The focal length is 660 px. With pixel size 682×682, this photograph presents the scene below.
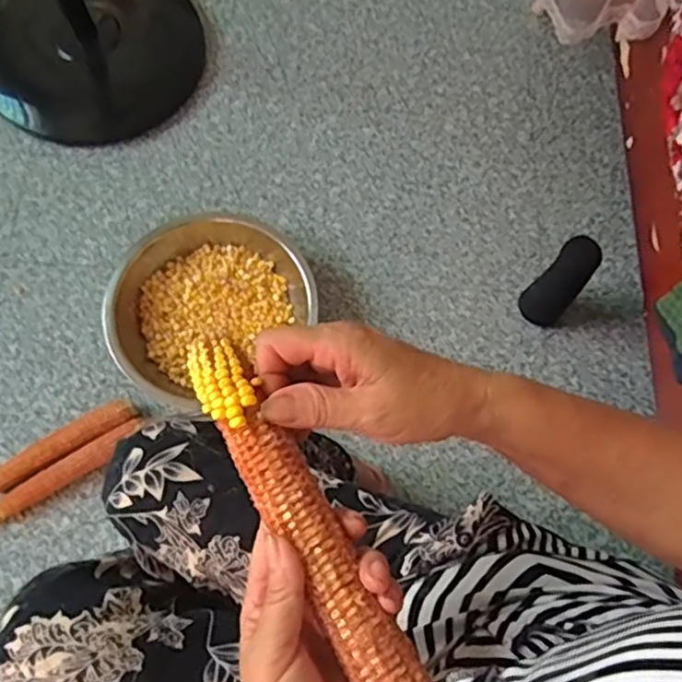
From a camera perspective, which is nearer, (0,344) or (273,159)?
(0,344)

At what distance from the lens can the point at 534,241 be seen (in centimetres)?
103.9

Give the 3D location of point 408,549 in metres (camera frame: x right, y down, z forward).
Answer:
(0.046, 0.142, 0.448)

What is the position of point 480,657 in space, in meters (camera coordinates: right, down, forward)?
(0.073, 0.166, 0.347)

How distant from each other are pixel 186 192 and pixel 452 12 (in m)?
0.60

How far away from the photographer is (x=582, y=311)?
100.3 cm

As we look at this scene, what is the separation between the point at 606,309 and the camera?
1009 mm

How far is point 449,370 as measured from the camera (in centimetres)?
33.3

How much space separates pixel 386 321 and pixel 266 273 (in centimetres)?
19.0

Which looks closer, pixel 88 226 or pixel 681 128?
pixel 681 128

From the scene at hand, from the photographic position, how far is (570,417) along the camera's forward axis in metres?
0.34

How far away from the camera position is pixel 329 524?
12.45 inches

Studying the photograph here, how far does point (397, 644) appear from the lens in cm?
30.2

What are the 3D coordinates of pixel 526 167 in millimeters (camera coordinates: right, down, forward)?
(307, -287, 1084)

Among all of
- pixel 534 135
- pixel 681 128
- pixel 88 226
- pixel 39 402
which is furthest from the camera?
pixel 534 135

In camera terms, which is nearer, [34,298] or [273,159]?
[34,298]

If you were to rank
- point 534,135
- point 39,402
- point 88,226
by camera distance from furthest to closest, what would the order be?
point 534,135
point 88,226
point 39,402

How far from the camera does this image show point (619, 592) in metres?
0.39

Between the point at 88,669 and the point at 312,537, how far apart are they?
0.25 m

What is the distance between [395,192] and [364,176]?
57 millimetres

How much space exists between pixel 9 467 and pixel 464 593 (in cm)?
66.7

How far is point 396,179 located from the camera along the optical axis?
3.474 feet

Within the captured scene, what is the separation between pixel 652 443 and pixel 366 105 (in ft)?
2.92
